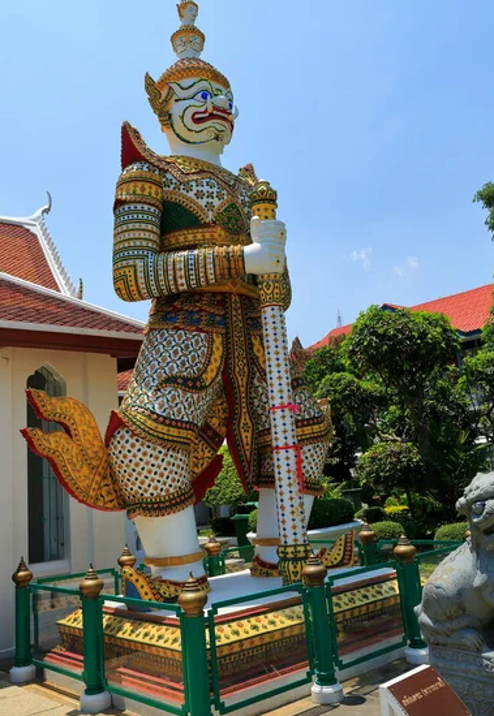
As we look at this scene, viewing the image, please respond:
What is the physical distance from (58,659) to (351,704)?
2.18m

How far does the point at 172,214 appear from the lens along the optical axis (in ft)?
17.1

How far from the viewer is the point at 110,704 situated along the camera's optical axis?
433 cm

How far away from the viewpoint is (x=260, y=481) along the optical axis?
529 cm

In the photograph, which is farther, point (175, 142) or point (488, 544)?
point (175, 142)

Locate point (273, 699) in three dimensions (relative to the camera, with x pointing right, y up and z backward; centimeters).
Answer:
(16, -214, -417)

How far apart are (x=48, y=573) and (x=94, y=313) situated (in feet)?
8.78

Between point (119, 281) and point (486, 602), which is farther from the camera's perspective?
point (119, 281)

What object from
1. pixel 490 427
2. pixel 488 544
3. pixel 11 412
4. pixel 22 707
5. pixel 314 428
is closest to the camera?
pixel 488 544

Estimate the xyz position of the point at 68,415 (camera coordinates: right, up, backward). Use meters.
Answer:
(-1.29, -0.42, -4.79)

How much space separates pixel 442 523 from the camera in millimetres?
12048

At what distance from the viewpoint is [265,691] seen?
403 cm

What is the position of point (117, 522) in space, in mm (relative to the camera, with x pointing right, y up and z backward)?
(-1351, -1724, -6957)

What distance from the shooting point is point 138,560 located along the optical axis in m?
8.07

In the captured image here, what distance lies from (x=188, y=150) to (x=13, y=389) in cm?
286

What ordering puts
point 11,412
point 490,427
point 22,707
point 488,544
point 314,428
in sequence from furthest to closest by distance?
point 490,427, point 11,412, point 314,428, point 22,707, point 488,544

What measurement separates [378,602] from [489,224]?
10.5 m

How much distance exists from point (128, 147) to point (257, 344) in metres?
1.85

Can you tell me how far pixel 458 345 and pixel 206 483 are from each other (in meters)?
8.26

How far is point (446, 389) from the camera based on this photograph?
531 inches

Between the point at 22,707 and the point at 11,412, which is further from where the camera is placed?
the point at 11,412

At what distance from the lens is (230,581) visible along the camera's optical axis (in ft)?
17.6

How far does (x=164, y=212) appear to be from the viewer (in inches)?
206
